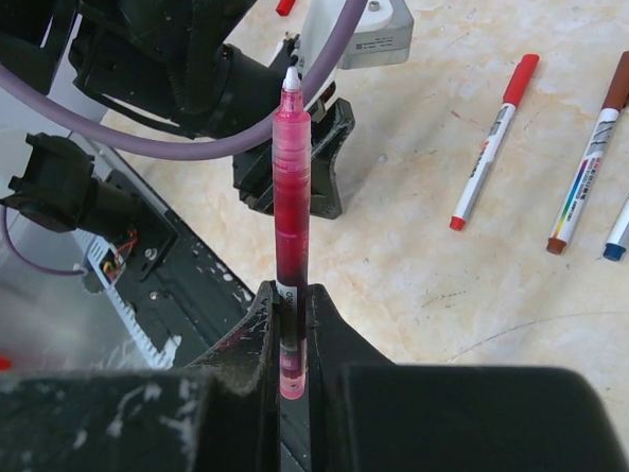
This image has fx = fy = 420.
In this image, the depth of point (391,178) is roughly 345 mm.
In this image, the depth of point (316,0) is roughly 228 mm.
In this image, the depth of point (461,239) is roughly 299 mm.
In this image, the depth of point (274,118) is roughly 100 mm.
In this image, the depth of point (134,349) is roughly 441 mm.
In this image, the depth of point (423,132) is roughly 343 mm.
